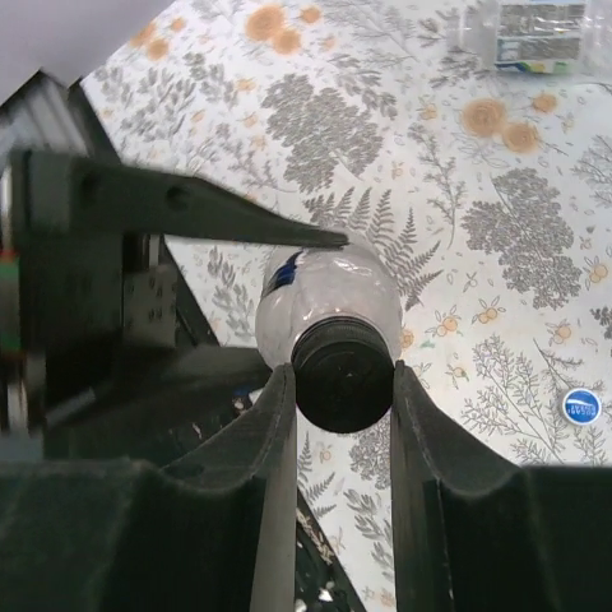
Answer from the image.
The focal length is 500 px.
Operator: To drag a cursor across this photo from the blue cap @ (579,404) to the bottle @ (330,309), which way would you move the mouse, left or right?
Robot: Left.
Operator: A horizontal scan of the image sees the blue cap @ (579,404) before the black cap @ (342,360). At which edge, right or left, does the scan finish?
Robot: Left.
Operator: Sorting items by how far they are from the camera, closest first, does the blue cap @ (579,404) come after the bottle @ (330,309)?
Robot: Yes.
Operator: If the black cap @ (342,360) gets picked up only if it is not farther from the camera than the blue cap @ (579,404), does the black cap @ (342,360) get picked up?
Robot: Yes.
